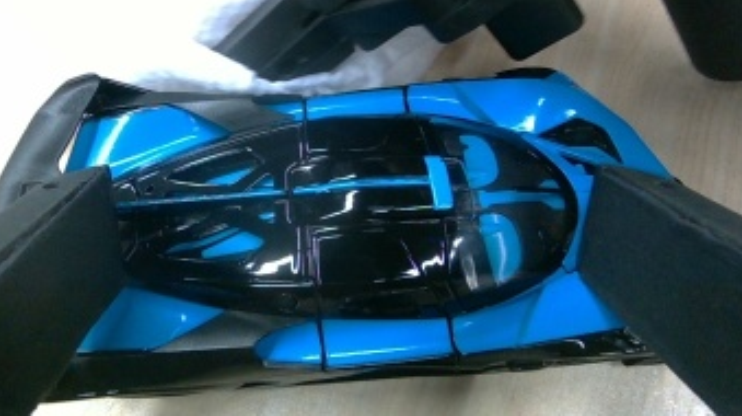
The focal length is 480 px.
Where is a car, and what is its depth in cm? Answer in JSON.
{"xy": [351, 224], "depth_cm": 8.6}
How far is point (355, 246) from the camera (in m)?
0.086
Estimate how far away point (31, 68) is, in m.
0.157
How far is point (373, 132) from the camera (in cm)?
9.2
